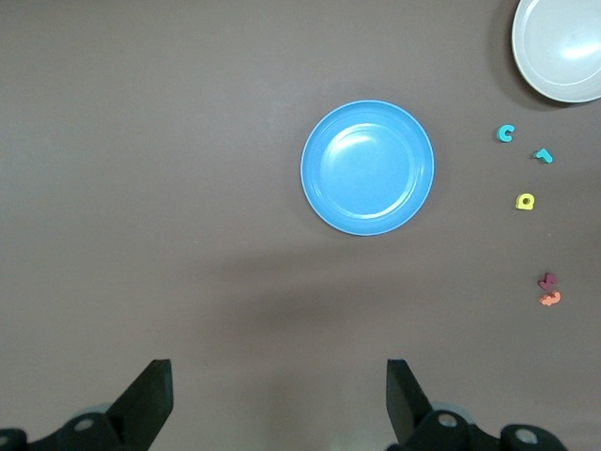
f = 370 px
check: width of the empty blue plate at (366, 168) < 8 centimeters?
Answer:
No
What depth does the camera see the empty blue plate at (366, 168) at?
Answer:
Approx. 54.8 centimeters
